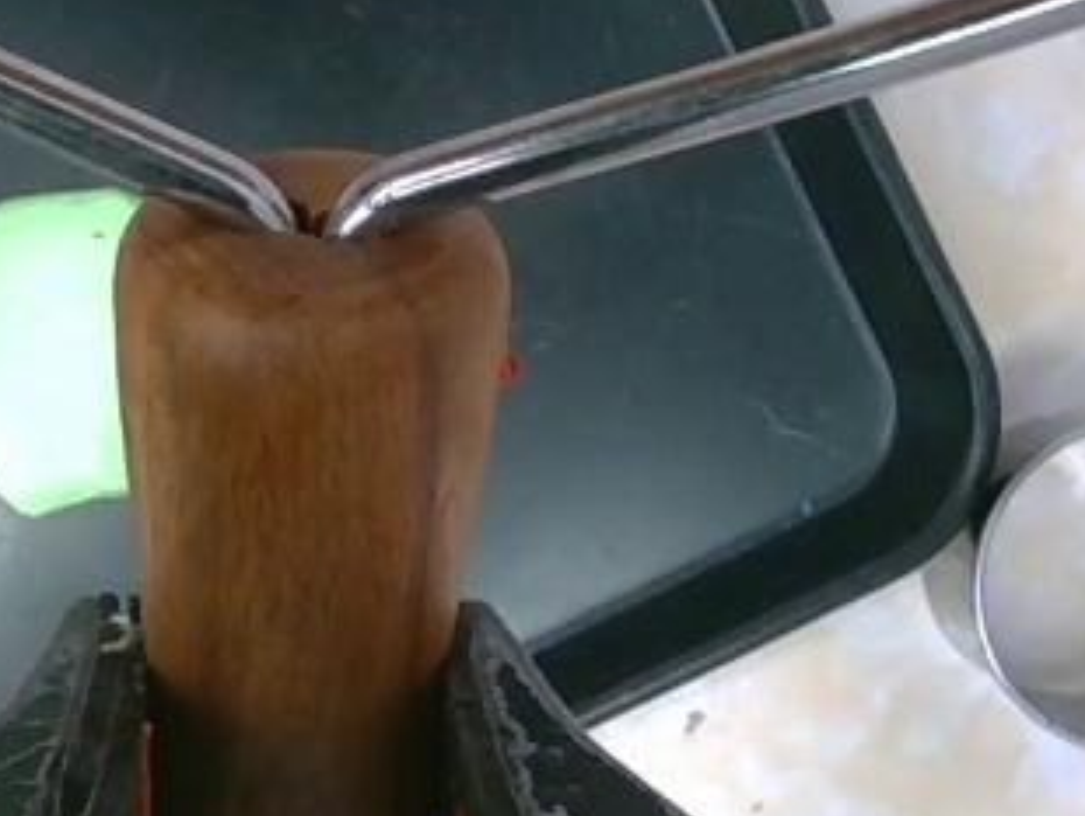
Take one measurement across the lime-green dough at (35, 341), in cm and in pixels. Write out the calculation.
Real span ≈ 7.0 cm
Edge pixels: (27, 516), (42, 198)
Span in pixels = √((42 − 27)² + (516 − 198)²) = 318 px
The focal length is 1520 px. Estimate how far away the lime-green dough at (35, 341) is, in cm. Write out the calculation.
Depth = focal length × real span ÷ span in pixels = 1520 × 7.0 ÷ 318 = 33.5 cm
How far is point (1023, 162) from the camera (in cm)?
33.9
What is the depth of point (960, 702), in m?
0.35
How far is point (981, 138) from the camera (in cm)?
33.9
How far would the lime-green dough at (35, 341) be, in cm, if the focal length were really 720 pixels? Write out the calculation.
Depth = focal length × real span ÷ span in pixels = 720 × 7.0 ÷ 318 = 15.8 cm
